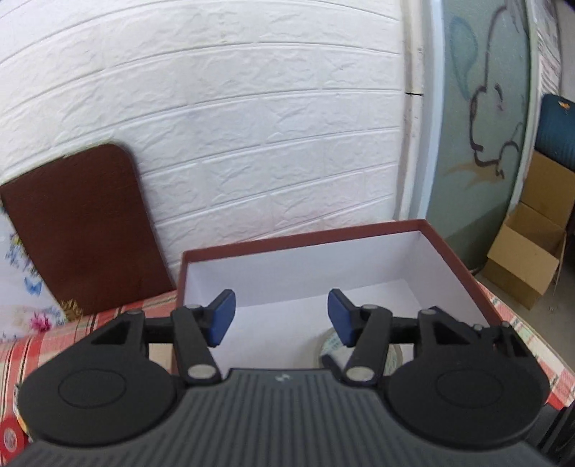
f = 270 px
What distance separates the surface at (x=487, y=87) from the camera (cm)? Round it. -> 51
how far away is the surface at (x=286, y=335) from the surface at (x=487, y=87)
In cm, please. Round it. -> 83
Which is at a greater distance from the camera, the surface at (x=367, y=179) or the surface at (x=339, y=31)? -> surface at (x=367, y=179)
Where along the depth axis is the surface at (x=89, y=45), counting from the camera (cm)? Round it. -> 20
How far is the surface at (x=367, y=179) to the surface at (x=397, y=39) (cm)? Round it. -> 29
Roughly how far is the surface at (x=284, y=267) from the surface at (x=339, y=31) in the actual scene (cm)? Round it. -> 37
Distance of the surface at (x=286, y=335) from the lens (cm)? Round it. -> 31
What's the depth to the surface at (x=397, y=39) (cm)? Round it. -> 37
